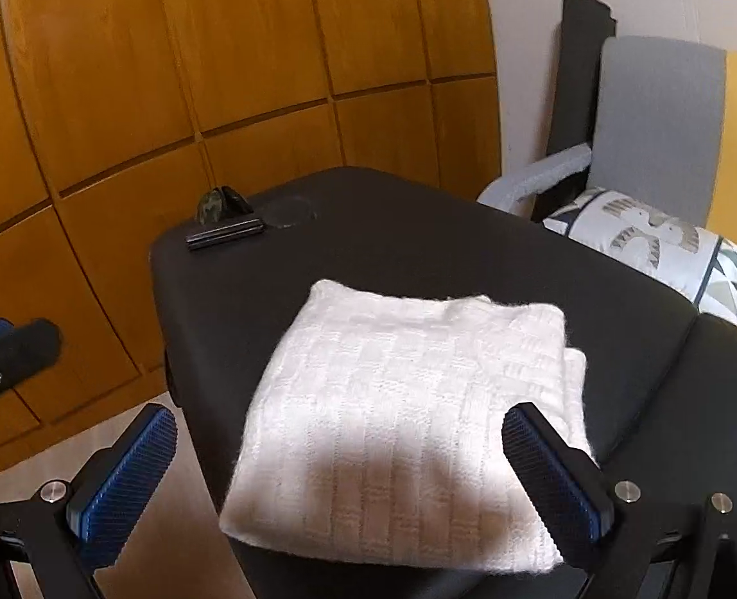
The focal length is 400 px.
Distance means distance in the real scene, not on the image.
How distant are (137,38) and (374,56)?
67.5cm

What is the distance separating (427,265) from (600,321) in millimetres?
253

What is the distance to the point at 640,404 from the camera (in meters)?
0.31

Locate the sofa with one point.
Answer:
[728, 135]

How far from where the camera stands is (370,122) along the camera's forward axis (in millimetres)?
1125

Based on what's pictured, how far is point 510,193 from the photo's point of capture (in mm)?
841

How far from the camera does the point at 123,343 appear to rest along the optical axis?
1.02 m

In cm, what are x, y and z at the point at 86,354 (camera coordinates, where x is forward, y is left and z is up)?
(95.8, 83.1, -16.7)

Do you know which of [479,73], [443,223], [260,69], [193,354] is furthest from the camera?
[479,73]

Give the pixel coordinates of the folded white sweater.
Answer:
[407, 411]

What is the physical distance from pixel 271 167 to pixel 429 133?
560 millimetres

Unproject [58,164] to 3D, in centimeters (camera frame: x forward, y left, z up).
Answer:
(70.4, 74.5, 33.0)

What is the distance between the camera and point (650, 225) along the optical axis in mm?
710

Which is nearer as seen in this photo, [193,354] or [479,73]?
[193,354]

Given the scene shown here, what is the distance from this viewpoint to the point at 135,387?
1.10m

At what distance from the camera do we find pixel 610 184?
890 mm

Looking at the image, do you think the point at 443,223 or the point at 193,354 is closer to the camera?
the point at 193,354

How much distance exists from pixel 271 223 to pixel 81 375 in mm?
806

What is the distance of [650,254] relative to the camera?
634 mm
